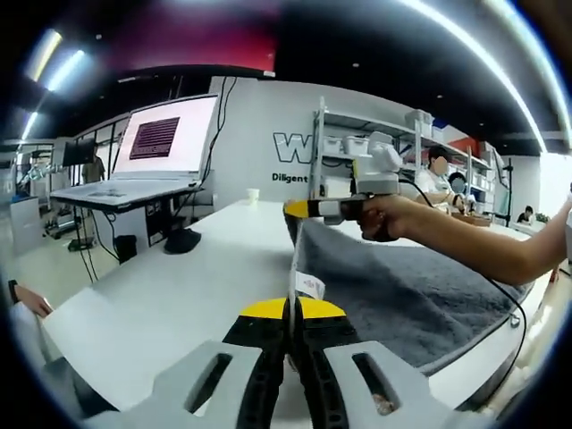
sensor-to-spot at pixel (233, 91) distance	7.9 feet
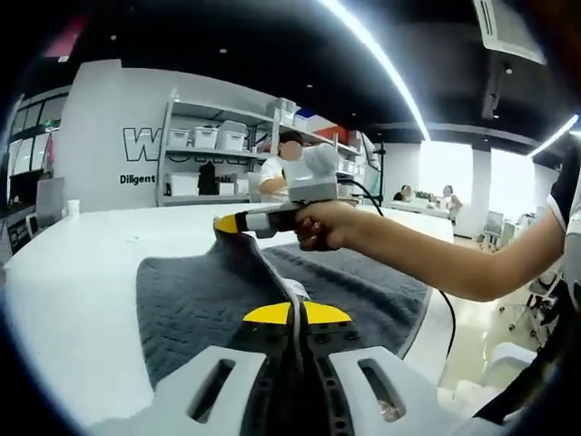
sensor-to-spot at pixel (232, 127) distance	7.1 feet
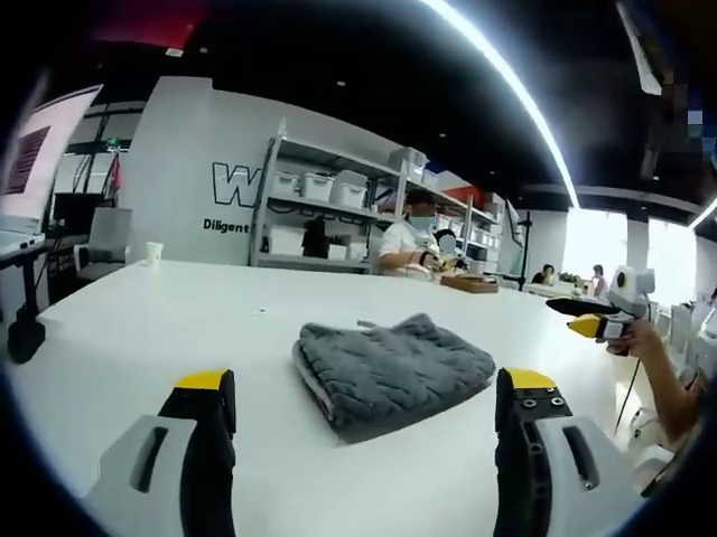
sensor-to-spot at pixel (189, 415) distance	0.2 feet
